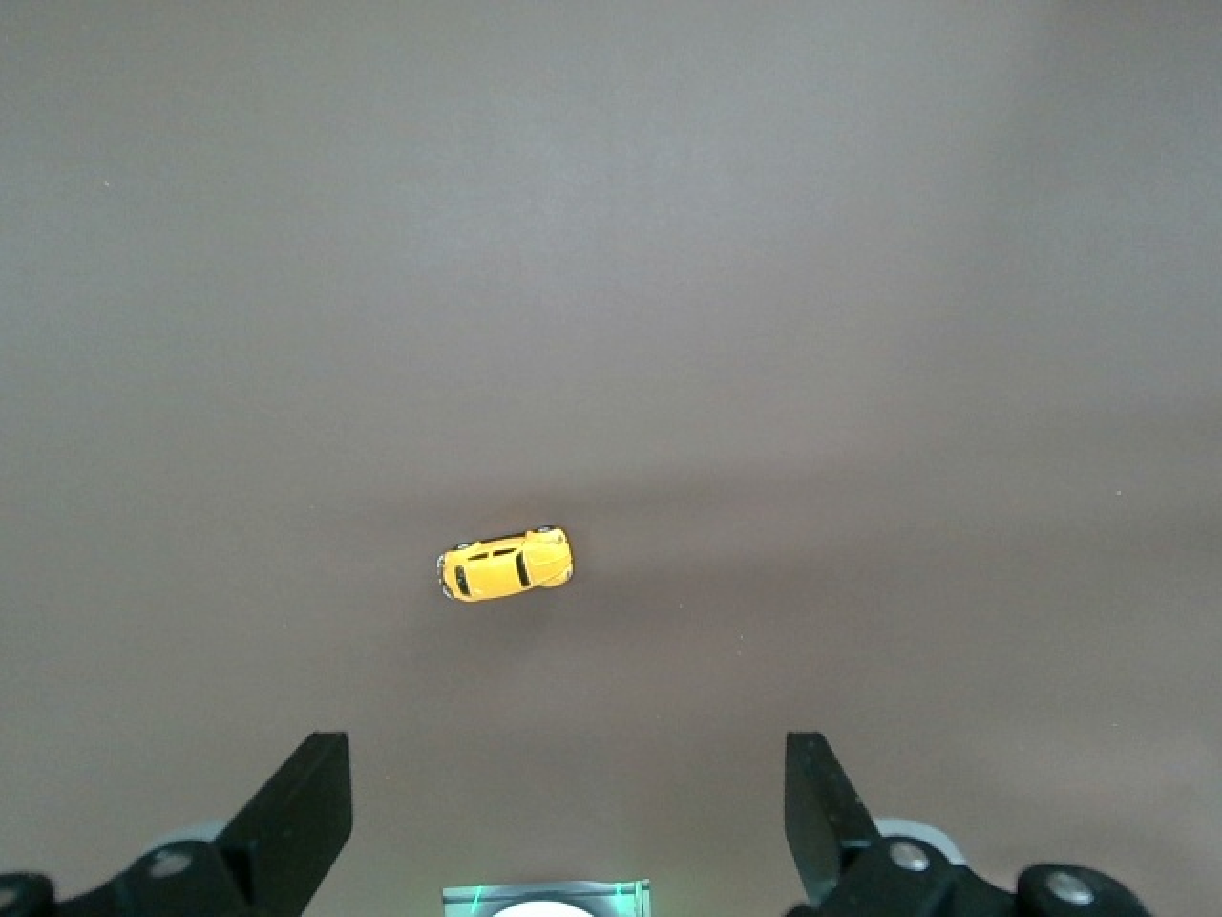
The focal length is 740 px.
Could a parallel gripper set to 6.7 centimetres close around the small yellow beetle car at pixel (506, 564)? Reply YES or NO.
YES
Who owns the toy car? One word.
Unknown
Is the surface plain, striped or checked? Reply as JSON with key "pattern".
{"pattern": "plain"}
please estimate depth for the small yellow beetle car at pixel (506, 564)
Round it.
Estimated at 60 centimetres.
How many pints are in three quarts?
Six pints
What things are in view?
A yellow toy car, black gripper fingers, part of a device at the bottom edge, and a plain surface
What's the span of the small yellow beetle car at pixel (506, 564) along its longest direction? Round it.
Roughly 11 centimetres.
